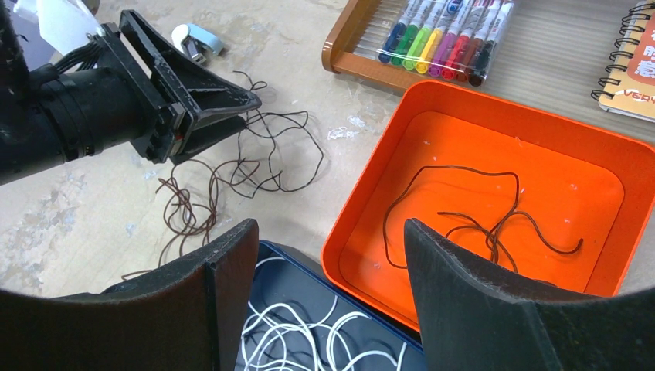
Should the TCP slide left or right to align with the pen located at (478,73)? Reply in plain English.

To reach the pen located at (478,73), the hand has to go right.

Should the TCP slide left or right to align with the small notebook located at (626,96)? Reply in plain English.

To reach the small notebook located at (626,96), the hand has to go right.

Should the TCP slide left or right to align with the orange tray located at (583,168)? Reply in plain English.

To reach the orange tray located at (583,168), the hand has to go right.

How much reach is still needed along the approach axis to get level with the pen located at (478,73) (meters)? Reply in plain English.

Measured along the approach axis, the fingertips are short of the pen located at (478,73) by 0.176 meters.

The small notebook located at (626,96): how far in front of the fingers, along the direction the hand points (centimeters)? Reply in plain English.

The fingertips would draw level with the small notebook located at (626,96) after a forward move of 13.4 centimeters.

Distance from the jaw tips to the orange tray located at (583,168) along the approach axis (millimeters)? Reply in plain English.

The forward distance from the fingertips along the approach axis to the orange tray located at (583,168) is 105 millimeters.

